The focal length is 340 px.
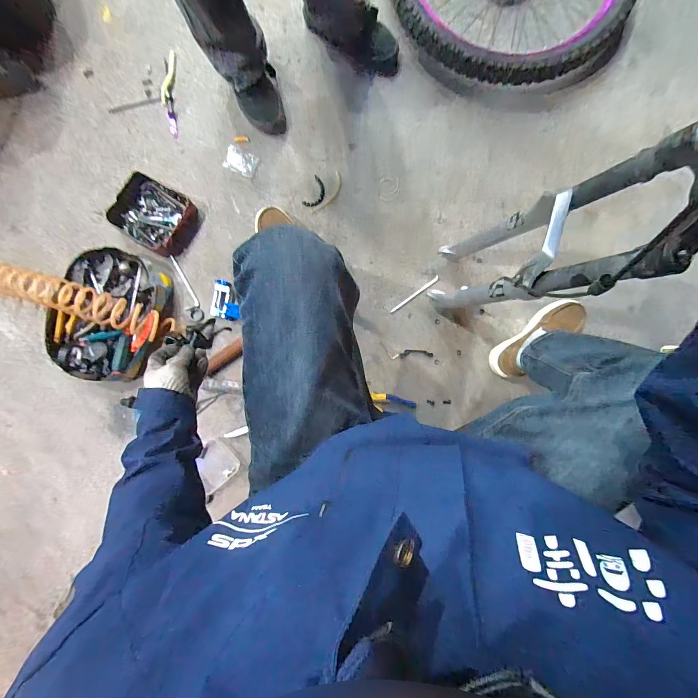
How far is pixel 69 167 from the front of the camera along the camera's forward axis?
0.802m

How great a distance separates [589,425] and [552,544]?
10.57 inches

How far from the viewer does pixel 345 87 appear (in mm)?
866

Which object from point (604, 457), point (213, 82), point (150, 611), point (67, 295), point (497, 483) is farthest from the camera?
point (213, 82)

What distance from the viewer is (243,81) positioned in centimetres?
76.4

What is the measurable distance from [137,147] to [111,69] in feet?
0.610

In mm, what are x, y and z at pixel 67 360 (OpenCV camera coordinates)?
(-671, 27, 800)

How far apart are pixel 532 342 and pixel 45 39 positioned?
4.281ft

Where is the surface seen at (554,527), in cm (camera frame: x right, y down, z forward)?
(13.6, 11.8, 22.3)

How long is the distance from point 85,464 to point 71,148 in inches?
30.15

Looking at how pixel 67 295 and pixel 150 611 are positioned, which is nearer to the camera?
pixel 150 611

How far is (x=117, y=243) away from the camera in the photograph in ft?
2.673

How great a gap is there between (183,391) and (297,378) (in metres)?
0.287

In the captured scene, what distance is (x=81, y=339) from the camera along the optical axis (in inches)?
30.99

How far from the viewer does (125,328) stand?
77.0 centimetres

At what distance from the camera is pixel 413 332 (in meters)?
0.883

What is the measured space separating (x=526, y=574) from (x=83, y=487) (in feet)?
3.350

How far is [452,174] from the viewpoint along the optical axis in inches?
34.74

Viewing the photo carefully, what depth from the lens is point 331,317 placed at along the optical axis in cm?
37.6

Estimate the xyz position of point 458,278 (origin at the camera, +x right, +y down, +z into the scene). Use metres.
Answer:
(0.288, -0.184, 0.880)

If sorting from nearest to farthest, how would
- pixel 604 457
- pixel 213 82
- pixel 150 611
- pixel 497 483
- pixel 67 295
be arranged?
pixel 150 611, pixel 497 483, pixel 604 457, pixel 67 295, pixel 213 82

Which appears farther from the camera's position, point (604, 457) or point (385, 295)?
point (385, 295)

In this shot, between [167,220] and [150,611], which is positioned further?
[167,220]
